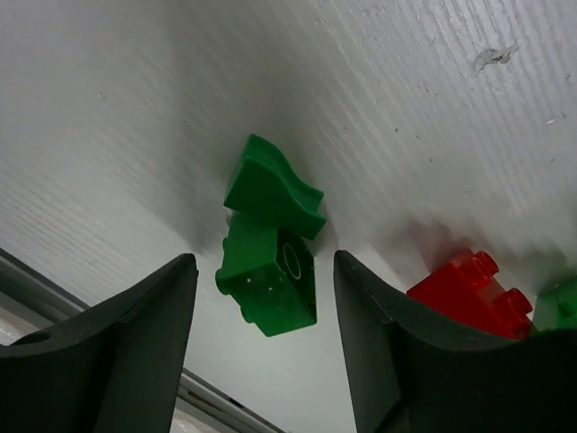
(1) Find the distance between pixel <250, 77> and the camera. Give it in mm. Format: JSON
Solution: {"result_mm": 115}
(2) In this photo, does the green brick at <272, 287> lie less than 300 mm from the point the shot was taken from? Format: JSON
Solution: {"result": true}
(3) is the red brick at <464, 289> behind pixel <465, 250> depth-wise
Format: JSON
Solution: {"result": false}
(4) So how much further back is pixel <470, 304> than pixel <367, 7>, then? Give it in mm. Format: JSON
Solution: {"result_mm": 24}
(5) From the camera, how far is pixel <81, 88>? Give it in mm. Format: JSON
Solution: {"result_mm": 118}
(6) Camera-to-pixel <518, 253> range? Give it in mm. Format: JSON
Solution: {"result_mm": 157}
(7) Please tell me the depth of pixel <319, 56> as seen from the camera. Give it in mm. Format: JSON
Solution: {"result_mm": 112}
